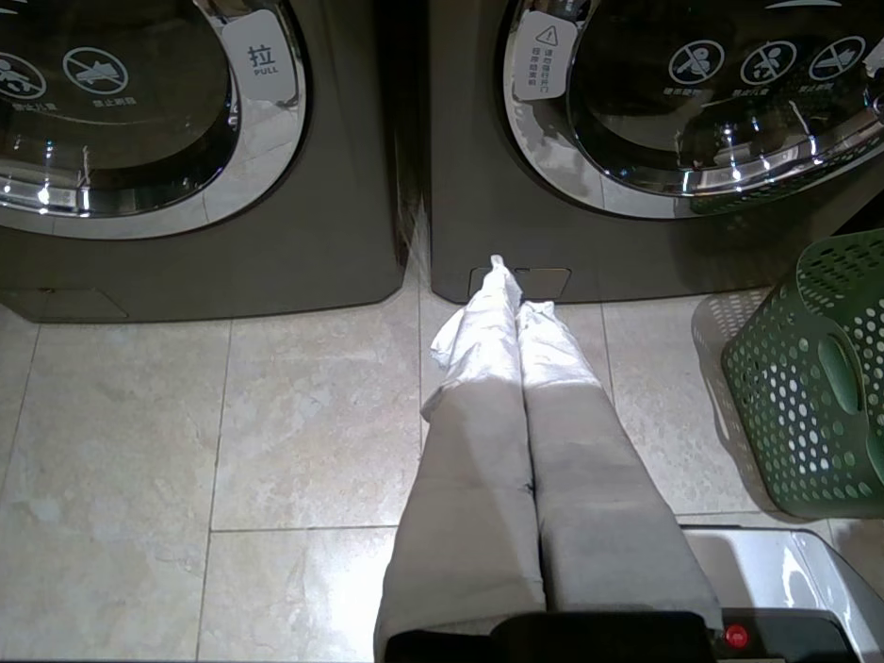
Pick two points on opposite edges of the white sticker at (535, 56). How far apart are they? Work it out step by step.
Physical size: about 5.4 cm
Edges: (515, 52), (568, 63)
Apparent size = sqrt((568 - 515)^2 + (63 - 52)^2) = 54 px
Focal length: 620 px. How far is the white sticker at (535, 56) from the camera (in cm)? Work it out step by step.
Depth = focal length * physical size / apparent size = 620 * 5.4 / 54 = 62.0 cm
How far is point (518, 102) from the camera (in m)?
0.652
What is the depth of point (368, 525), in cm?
100.0
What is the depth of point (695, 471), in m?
1.045
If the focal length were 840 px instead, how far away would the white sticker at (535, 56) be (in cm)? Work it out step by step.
Depth = focal length * physical size / apparent size = 840 * 5.4 / 54 = 84.0 cm
